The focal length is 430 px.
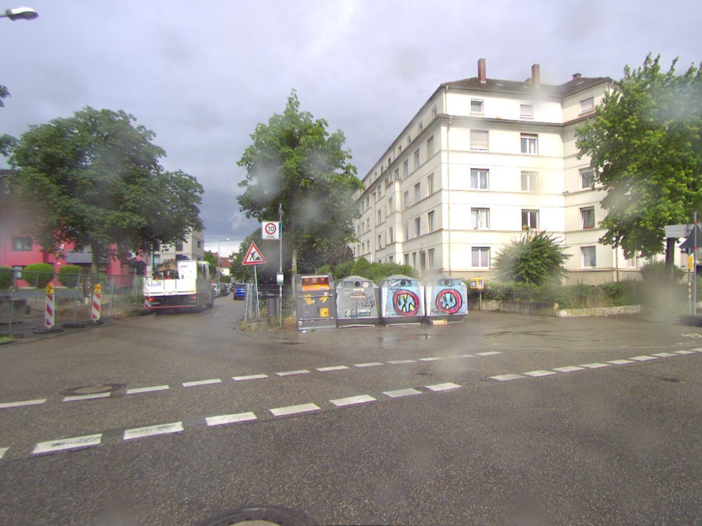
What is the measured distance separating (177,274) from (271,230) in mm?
12385

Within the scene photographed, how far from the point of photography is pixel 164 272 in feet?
77.0

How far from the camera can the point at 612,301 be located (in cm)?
1845

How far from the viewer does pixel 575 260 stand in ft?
112

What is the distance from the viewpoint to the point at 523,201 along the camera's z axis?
113 ft

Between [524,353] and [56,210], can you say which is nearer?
[524,353]

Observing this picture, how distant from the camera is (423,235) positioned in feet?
122

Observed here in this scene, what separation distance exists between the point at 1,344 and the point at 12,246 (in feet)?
137

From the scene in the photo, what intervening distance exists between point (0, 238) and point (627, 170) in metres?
53.8

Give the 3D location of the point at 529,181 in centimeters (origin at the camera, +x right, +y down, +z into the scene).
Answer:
(1622, -709, 3868)

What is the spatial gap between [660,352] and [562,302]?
29.4 ft

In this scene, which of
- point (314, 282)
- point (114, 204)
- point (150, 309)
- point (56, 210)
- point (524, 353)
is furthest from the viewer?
point (150, 309)

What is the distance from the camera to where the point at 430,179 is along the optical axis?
3720cm

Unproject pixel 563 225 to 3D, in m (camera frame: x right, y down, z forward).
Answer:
(17.51, -2.99, 35.01)

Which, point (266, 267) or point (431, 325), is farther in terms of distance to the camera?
point (266, 267)

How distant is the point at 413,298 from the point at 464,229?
20667 millimetres

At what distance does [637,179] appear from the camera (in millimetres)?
17639

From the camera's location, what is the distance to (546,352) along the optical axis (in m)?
8.23

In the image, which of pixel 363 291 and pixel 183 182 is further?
pixel 183 182

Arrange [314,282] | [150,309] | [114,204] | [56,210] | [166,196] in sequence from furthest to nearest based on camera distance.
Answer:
[150,309] → [166,196] → [114,204] → [56,210] → [314,282]

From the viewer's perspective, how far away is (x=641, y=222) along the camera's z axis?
17.0 metres

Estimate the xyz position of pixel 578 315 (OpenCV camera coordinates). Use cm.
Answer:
(852, 189, 1586)

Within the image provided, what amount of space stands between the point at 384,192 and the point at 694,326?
123 ft
